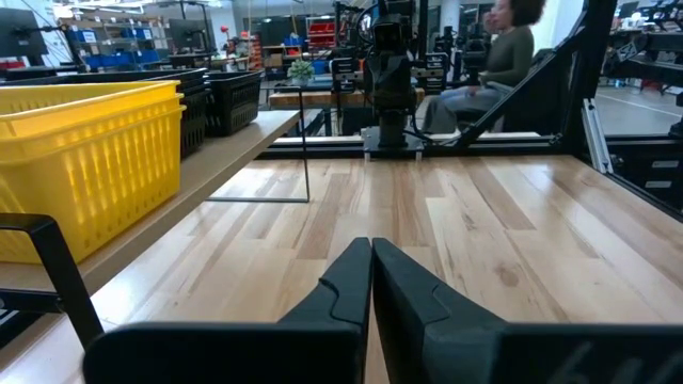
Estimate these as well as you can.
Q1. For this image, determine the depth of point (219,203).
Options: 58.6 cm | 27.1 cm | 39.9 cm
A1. 58.6 cm

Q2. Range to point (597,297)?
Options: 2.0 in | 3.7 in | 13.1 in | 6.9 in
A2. 13.1 in

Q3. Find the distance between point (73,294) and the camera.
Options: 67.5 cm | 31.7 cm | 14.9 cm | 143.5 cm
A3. 14.9 cm

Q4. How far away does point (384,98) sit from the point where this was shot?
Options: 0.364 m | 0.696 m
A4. 0.696 m

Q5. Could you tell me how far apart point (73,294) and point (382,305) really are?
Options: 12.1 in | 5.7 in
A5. 5.7 in

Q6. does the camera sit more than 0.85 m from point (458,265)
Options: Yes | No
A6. No

